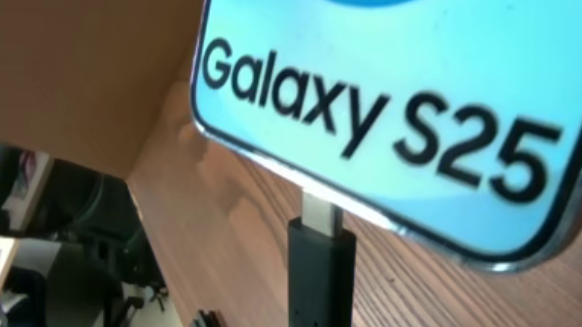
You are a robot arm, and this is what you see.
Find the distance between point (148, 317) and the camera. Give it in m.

Around 2.291 m.

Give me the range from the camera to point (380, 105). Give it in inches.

About 2.5 in from the camera.

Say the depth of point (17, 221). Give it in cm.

Depth: 177.3 cm.

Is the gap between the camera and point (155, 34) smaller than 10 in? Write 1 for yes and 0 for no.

0

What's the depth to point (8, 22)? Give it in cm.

That's 67.3 cm.

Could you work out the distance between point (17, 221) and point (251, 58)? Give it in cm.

Estimated: 195.5 cm.

